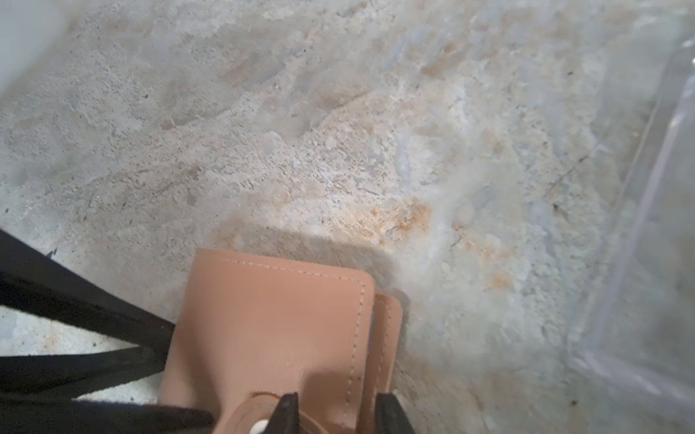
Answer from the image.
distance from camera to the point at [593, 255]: 0.102 meters
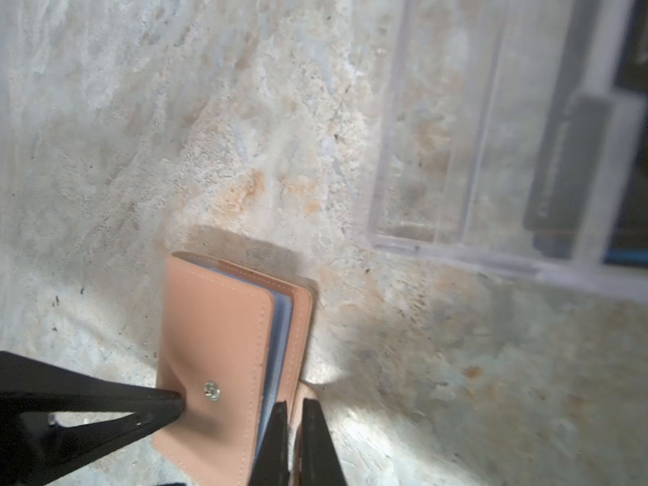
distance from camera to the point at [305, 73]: 0.126 meters
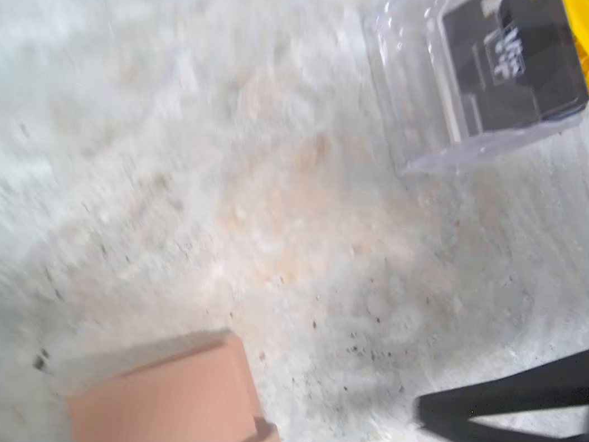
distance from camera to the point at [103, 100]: 0.167 meters
